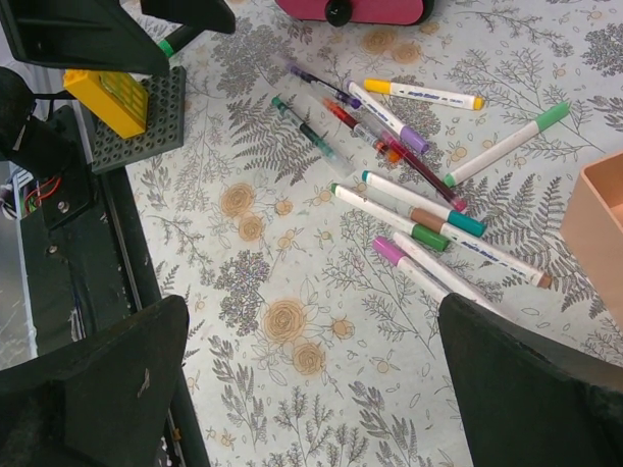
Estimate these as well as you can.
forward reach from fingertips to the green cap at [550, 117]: 252 millimetres
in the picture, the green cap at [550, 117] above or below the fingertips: above
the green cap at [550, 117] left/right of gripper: right
